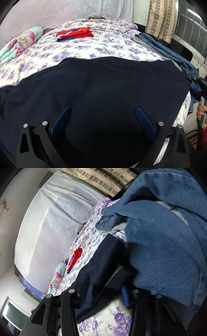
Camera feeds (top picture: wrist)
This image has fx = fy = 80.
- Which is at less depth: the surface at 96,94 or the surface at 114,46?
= surface at 96,94
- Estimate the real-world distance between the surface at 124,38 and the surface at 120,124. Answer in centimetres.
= 56.2
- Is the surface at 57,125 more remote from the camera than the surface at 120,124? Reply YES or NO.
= NO
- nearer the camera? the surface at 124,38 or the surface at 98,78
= surface at 98,78
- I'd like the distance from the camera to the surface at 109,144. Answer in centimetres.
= 7.9
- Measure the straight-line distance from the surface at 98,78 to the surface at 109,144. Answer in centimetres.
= 10.9
